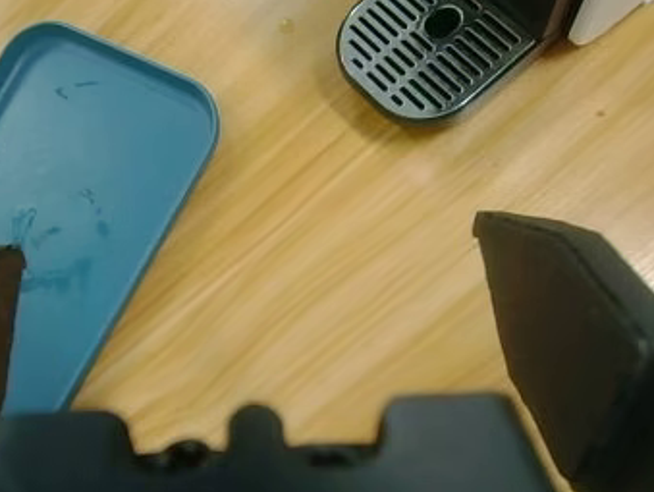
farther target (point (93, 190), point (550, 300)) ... point (93, 190)
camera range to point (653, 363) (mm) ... 76
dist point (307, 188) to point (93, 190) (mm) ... 135
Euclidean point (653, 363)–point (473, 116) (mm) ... 268
